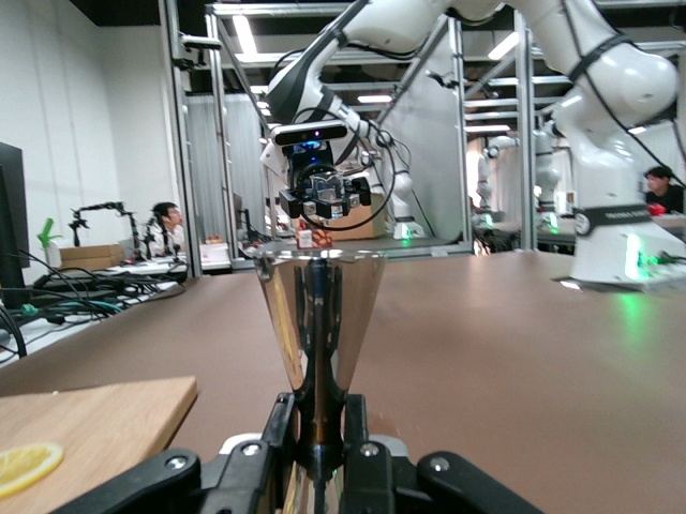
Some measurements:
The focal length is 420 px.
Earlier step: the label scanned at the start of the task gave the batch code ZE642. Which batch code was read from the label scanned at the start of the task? The batch code read from the label was ZE642.
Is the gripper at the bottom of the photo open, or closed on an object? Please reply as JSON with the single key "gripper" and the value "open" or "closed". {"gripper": "closed"}
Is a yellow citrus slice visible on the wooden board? Yes, a yellow citrus slice is visible on the wooden board.
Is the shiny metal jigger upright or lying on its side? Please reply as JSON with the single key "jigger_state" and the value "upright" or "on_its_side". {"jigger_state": "upright"}
The jigger at pixel (318,310) is how far from the spot at (643,435) in cm? Number only. 29.0
